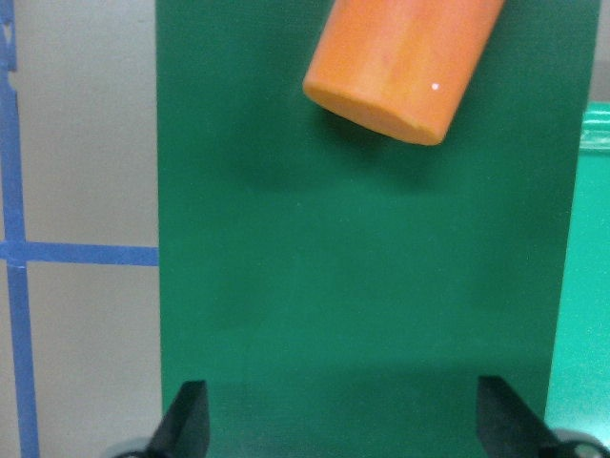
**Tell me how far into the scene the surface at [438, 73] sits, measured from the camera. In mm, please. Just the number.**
122

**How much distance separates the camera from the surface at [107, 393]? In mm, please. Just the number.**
241

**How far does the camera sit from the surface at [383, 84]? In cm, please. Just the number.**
12.0

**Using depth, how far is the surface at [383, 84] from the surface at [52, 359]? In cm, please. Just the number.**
22.4

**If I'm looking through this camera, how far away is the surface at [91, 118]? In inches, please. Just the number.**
8.6

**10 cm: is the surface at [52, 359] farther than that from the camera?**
Yep

